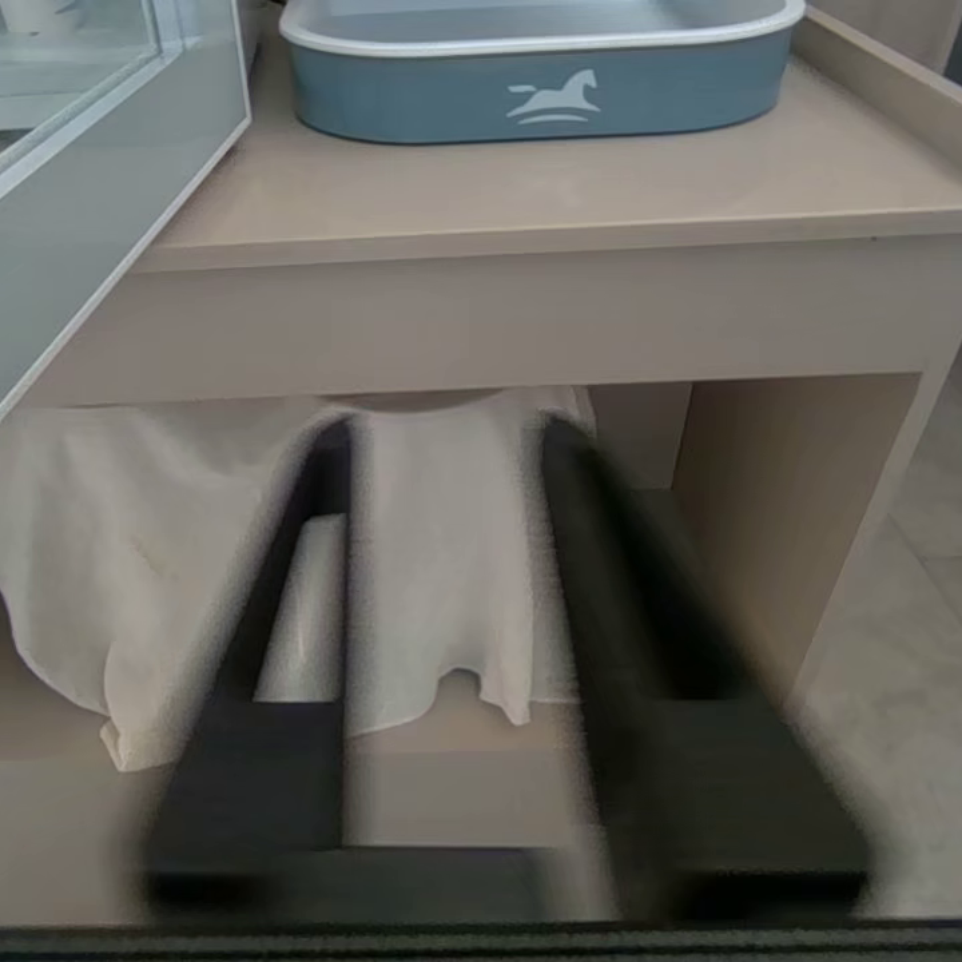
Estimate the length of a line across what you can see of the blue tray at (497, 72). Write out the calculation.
Physical size ~ 31.7 cm
Endpoints: (294, 72), (783, 72)
Apparent size = 783 - 294 = 489 px
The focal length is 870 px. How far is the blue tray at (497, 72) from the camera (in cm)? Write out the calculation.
Distance = focal length * physical size / apparent size = 870 * 31.7 / 489 = 56.4 cm
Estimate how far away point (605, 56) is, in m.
0.525
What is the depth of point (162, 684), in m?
0.786
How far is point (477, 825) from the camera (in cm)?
86.9
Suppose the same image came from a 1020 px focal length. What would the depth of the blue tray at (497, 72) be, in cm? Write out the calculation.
Distance = focal length * physical size / apparent size = 1020 * 31.7 / 489 = 66.1 cm
